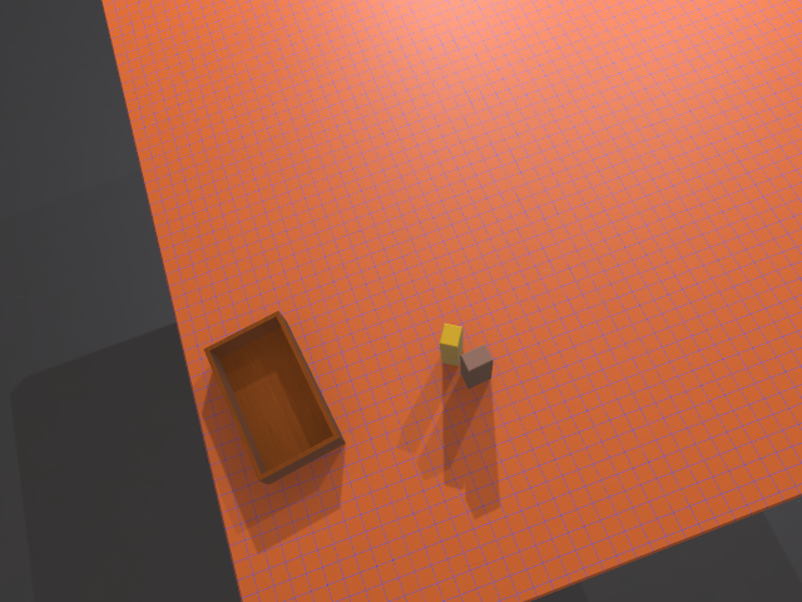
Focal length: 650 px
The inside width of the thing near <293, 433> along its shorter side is 66 millimeters.
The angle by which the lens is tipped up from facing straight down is 22 degrees.
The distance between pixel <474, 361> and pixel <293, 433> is 174 millimeters.
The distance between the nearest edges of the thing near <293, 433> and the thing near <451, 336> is 108 millimeters.
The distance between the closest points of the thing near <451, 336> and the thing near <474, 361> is 7 millimeters.
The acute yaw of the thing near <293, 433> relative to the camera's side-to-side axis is 62 degrees.
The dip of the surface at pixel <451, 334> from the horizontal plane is 0 degrees.
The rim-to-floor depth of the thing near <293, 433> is 25 millimeters.
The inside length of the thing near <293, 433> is 121 millimeters.
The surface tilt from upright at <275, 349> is 90 degrees.
